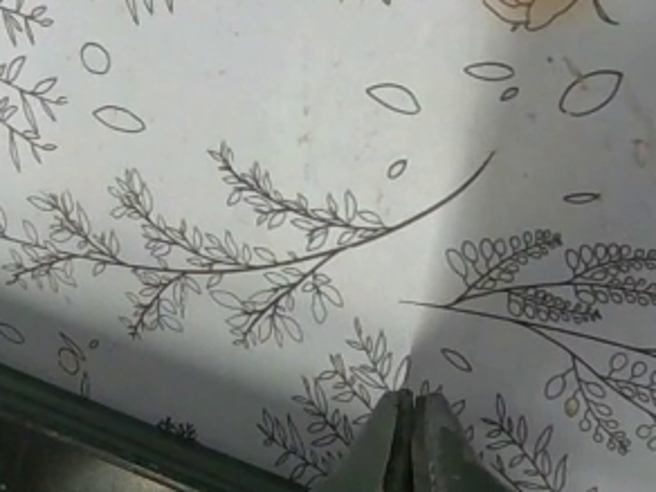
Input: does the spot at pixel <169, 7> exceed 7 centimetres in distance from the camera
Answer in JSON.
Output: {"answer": true}
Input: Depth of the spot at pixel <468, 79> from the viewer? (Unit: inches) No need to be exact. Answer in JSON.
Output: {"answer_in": 5}
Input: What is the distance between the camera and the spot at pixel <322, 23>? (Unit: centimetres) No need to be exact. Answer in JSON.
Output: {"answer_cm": 14}
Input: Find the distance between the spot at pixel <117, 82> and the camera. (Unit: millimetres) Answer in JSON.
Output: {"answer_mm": 164}
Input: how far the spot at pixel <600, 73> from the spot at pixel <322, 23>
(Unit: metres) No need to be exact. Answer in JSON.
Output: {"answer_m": 0.04}
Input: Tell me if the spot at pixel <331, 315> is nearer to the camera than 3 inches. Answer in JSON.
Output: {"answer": false}
